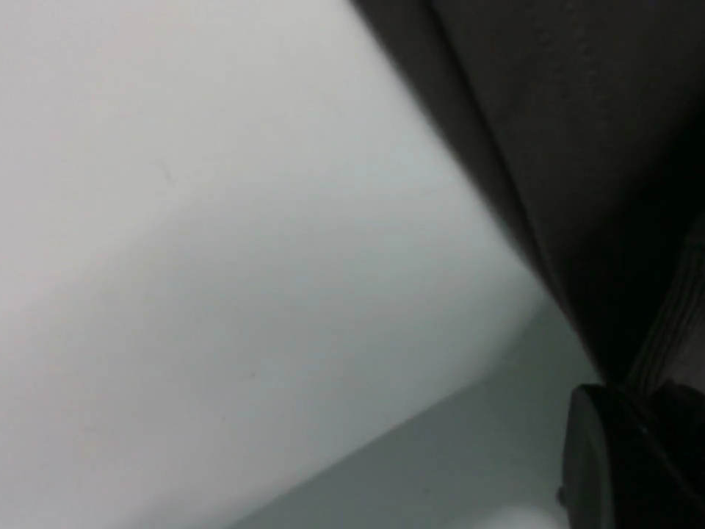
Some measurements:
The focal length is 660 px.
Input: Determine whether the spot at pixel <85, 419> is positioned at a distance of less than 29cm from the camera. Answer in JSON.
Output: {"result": true}
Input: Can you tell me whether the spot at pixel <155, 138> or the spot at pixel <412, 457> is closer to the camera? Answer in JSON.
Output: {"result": "spot at pixel <155, 138>"}
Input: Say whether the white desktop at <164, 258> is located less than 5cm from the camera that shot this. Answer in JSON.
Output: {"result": false}
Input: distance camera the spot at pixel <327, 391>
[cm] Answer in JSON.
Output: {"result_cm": 14.3}
